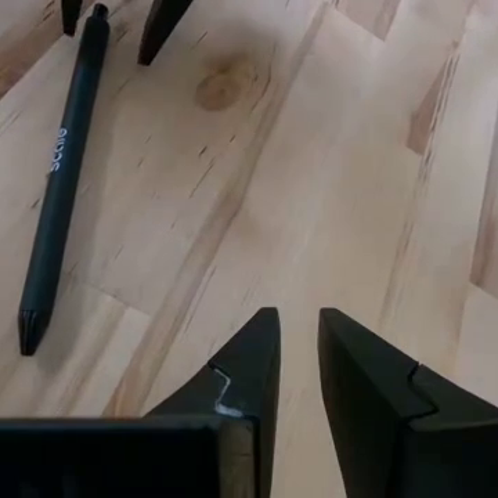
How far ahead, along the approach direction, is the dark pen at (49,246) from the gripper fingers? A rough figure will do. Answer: It's 2 in.
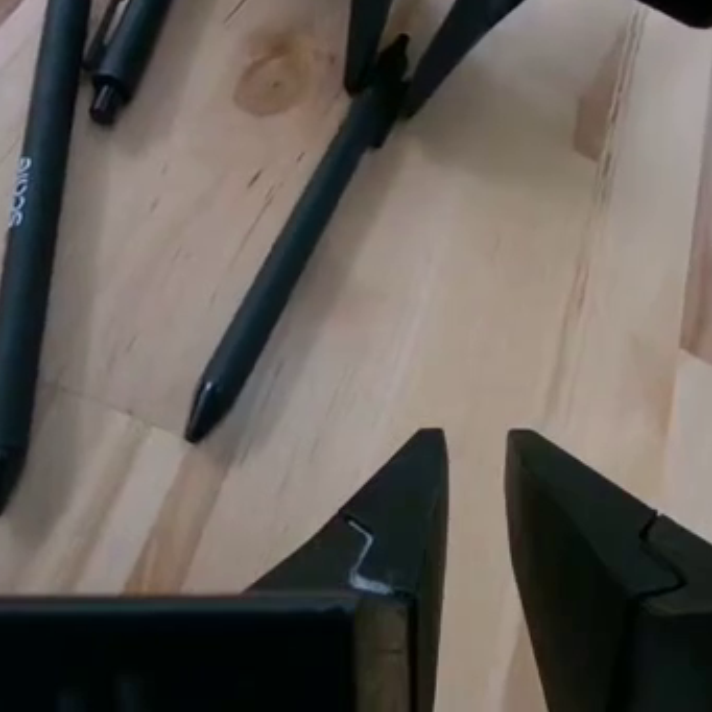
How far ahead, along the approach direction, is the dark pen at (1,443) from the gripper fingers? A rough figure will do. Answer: It's 1 in.
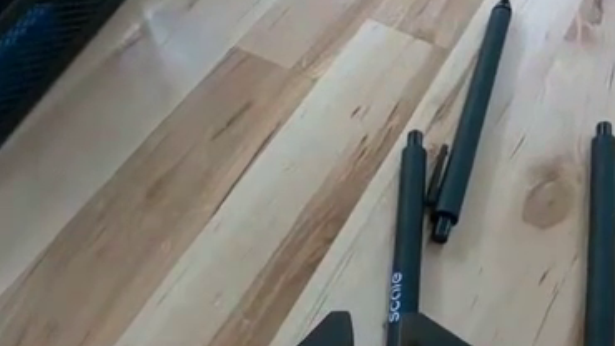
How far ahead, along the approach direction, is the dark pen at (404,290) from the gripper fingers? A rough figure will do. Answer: It's 3 in.
